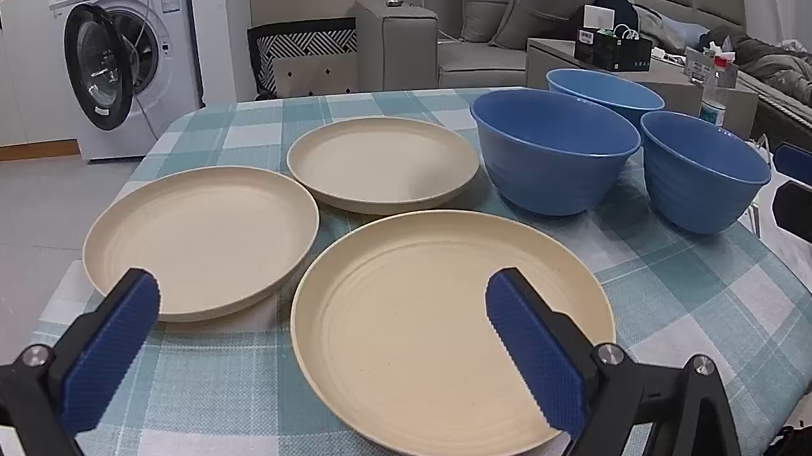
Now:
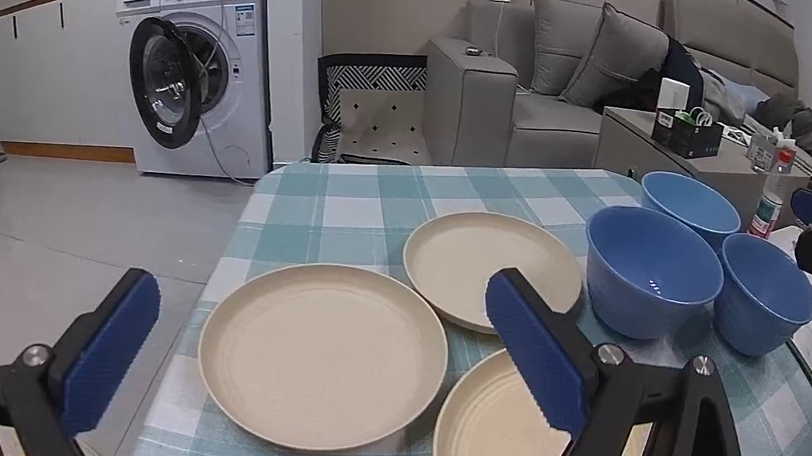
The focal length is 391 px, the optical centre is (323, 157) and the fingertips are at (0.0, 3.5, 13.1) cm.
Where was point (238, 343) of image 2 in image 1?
[126, 244]
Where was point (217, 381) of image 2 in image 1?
[102, 275]
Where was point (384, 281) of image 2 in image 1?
[264, 174]
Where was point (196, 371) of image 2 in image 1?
[83, 269]
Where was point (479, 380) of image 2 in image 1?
[351, 250]
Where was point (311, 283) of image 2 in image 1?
[195, 187]
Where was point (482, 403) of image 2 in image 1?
[357, 275]
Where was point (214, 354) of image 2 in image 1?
[101, 254]
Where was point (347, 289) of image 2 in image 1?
[229, 188]
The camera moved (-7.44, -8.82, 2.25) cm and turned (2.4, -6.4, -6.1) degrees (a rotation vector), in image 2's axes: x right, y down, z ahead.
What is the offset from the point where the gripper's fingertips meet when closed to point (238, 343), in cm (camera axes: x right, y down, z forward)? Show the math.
In image 1: (126, 244)
Lens distortion: too large to triangulate
Depth by eye ≈ 30.3 cm
Right of the camera ≈ -7.3 cm
Down from the camera ≈ 16.0 cm
Offset = (right, down, depth) - fingertips = (-7.3, 16.0, 30.3) - (0.0, 3.5, 13.1) = (-7.3, 12.5, 17.2) cm
Between the fingers? no
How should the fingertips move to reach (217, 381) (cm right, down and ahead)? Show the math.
In image 1: (102, 275)
Lens distortion: too large to triangulate
Depth by eye ≈ 26.1 cm
Right of the camera ≈ -8.3 cm
Down from the camera ≈ 17.5 cm
Offset = (right, down, depth) - fingertips = (-8.3, 17.5, 26.1) - (0.0, 3.5, 13.1) = (-8.3, 14.0, 13.0) cm
Between the fingers? no
